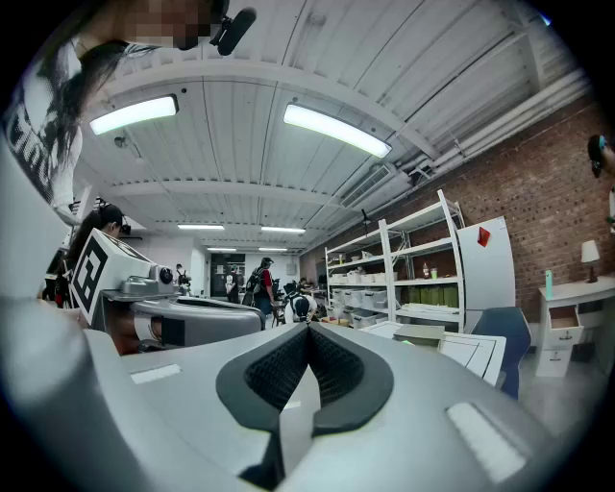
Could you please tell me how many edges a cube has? A cube has twelve edges.
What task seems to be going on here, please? Unclear; the gripper appears to be holding nothing.
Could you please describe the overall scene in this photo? This is a wide, fisheye view of a busy indoor workspace with a white ribbed ceiling, bright rectangular lights and a brick wall on the right. White shelves holding bins and other items stand along that wall, and several people are around the room. A gripper with dark, textured fingers is in the foreground.
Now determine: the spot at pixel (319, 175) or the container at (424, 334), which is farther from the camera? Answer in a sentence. I think the spot at pixel (319, 175).
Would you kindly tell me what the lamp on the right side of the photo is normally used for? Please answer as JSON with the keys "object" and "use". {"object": "lamp", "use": "giving light to a room or a work surface"}
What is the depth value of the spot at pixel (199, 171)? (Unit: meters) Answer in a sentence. It's roughly 1.93 m from the lens.
